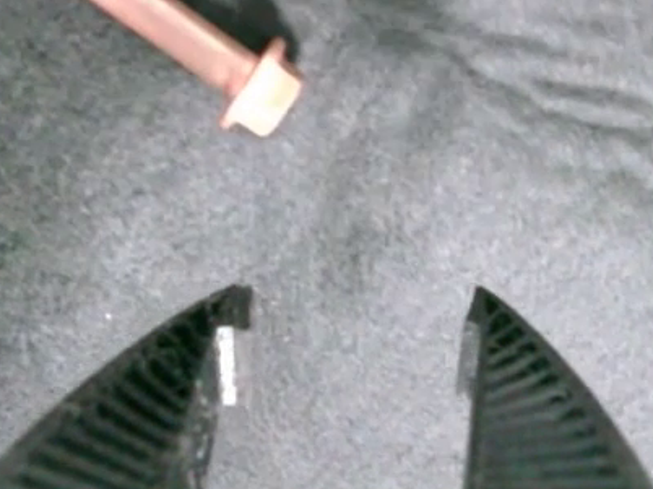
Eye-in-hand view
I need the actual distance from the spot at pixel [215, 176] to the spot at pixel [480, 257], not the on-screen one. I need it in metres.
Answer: around 0.067 metres
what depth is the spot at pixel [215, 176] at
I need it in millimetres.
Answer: around 168 millimetres
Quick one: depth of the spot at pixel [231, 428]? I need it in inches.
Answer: around 8.3 inches
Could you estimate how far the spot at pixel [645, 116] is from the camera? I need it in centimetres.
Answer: around 16.3 centimetres
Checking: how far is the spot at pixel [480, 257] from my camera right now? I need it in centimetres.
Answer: around 18.2 centimetres
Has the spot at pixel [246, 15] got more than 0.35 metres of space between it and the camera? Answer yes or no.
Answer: no
